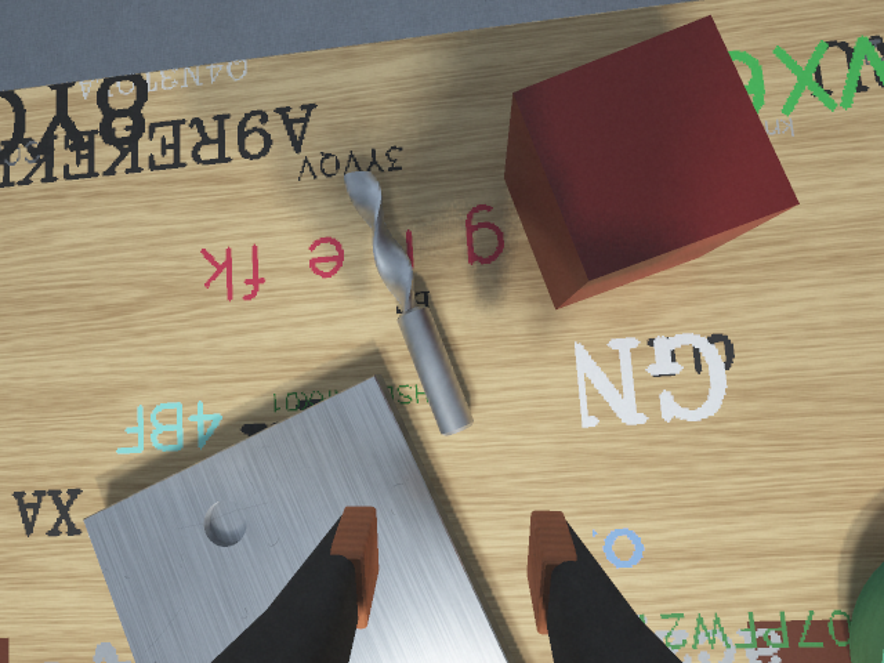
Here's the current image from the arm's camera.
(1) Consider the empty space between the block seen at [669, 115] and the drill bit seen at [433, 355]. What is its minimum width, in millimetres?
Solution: 41 millimetres.
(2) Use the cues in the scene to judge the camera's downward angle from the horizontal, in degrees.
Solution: 83 degrees.
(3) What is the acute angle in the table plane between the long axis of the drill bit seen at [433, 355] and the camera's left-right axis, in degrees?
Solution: 68 degrees.
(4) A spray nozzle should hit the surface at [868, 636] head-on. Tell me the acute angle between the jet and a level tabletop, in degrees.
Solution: 10 degrees.
